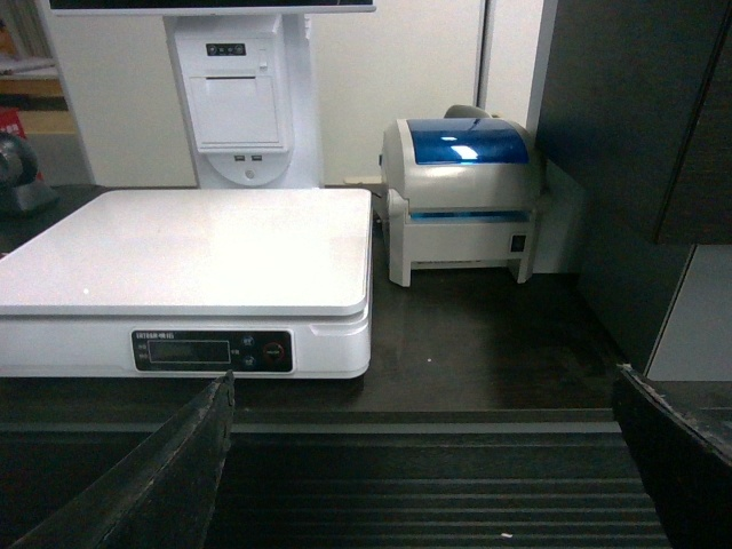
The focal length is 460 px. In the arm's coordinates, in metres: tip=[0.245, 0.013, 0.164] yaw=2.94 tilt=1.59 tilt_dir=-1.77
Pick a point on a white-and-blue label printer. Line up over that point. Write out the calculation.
White-and-blue label printer: at (463, 195)
Where the gripper would land: below the image
Offset right in the image ≈ 0.081 m
Offset up in the image ≈ 0.411 m
Image right, in the arm's axes = (cos(yaw), sin(yaw)) = (cos(2.94), sin(2.94)) = (-0.980, 0.200)
Image up, in the arm's axes = (-sin(yaw), cos(yaw)) = (-0.200, -0.980)
Move = offset right × image right + offset up × image up = 0.081 × (-0.980, 0.200) + 0.411 × (-0.200, -0.980) = (-0.162, -0.387) m
Goal = tip + move = (0.245, 0.013) + (-0.162, -0.387) = (0.083, -0.374) m
Length of the move = √((-0.162)² + (-0.387)²) = 0.420 m
Lined up to begin with (within 0.02 m)? 0.420 ≥ 0.02, so no
